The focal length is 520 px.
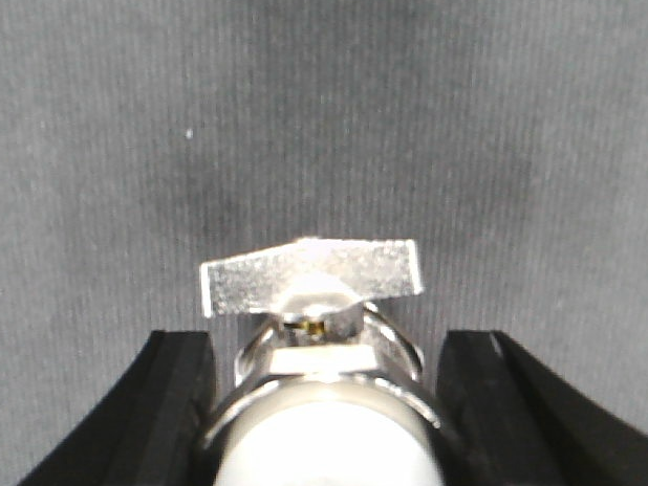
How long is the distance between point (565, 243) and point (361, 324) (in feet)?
0.272

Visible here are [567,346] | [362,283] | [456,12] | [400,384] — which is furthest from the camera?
[567,346]

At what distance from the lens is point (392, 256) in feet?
0.381

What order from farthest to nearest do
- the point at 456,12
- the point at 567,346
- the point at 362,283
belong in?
1. the point at 567,346
2. the point at 456,12
3. the point at 362,283

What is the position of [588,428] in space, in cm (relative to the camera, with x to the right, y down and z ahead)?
(3.8, 2.7, 7.5)

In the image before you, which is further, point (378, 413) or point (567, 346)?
point (567, 346)

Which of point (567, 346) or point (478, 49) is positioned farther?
point (567, 346)

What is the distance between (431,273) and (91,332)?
0.114 meters

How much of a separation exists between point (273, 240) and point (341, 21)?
0.069m

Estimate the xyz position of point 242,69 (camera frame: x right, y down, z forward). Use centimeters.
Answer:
(-2.4, -5.1, 15.2)

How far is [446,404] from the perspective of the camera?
0.101 m

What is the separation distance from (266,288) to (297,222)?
5.2cm

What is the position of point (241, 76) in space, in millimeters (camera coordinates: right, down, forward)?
(-24, -49, 153)

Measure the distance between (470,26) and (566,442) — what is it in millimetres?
117

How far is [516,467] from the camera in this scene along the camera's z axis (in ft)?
0.244

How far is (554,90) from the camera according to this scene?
15.2 cm

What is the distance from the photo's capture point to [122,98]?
155 millimetres

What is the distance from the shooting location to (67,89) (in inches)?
6.09

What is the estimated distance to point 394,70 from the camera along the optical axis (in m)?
0.152

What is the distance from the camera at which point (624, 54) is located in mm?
149

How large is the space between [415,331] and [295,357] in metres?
0.083

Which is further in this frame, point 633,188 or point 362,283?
point 633,188

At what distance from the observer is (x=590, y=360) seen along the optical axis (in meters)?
0.173
